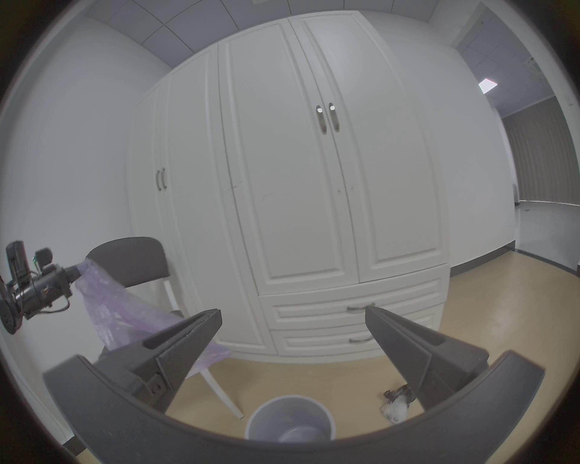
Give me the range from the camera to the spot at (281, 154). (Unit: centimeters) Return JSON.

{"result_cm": 51.2}

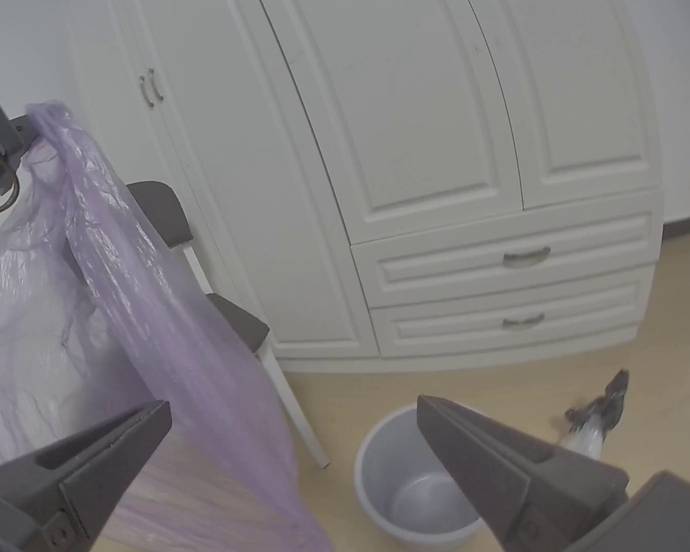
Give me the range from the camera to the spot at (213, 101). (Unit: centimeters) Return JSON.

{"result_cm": 53.8}

